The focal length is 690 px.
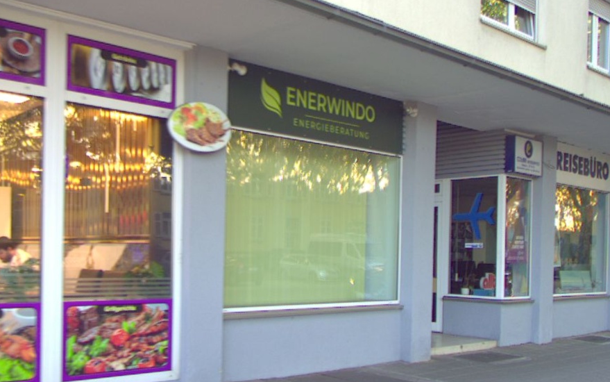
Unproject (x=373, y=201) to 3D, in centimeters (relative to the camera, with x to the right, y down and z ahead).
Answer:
(89, 15, 948)

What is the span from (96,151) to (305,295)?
2.99m

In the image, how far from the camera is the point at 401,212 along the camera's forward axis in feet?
29.8

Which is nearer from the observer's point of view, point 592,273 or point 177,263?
point 177,263

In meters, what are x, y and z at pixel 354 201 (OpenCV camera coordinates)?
(0.62, 0.14, 9.21)

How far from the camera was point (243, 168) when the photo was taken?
781 centimetres

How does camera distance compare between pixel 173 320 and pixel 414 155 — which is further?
pixel 414 155

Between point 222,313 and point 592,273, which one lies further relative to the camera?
point 592,273

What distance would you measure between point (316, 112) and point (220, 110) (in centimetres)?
164

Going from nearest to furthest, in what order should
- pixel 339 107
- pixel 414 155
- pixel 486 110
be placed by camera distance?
pixel 339 107 → pixel 414 155 → pixel 486 110

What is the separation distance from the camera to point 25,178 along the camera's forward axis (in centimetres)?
902

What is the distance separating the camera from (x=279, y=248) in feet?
26.8

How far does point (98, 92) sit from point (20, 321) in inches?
78.2

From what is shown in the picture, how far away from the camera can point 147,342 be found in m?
6.08

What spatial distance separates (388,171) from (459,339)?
2.61 metres

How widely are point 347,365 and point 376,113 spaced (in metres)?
2.91

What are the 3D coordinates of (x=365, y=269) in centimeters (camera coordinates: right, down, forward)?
(77, 101, 931)

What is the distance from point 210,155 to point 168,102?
2.01ft

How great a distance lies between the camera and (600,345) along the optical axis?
1091 centimetres

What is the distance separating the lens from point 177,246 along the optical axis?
6.39 metres

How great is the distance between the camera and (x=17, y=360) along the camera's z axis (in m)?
5.10

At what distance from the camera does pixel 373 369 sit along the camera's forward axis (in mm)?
7873

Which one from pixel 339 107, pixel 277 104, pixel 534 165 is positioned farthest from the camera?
pixel 534 165
